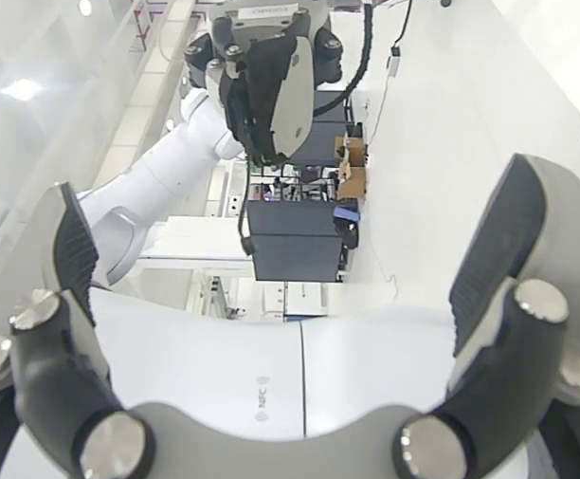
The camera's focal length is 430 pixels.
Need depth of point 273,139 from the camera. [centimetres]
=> about 18.7 cm
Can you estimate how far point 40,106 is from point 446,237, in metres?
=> about 4.794 m
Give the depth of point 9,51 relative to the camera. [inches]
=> about 164.5 in
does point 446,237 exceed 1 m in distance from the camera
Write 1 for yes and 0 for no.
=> 1
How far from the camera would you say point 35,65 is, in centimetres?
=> about 459.2 cm
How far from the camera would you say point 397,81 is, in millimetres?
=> about 3482 mm
